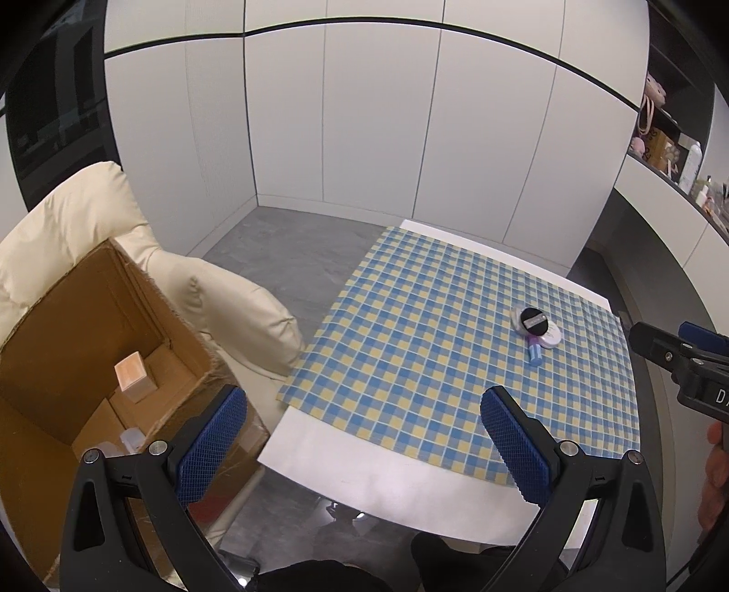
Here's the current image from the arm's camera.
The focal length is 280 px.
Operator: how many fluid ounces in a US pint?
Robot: 16 fluid ounces
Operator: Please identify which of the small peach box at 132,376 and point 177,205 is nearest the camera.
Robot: the small peach box at 132,376
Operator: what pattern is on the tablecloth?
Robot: checked, like gingham
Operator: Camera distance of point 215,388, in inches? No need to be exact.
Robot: 6 inches
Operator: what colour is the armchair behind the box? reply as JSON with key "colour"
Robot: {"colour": "cream"}
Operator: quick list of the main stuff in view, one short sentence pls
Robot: There's a table with a cloth on it, a cardboard box, a padded armchair, paneled walls, a shelf with bottles and two gripper fingers.
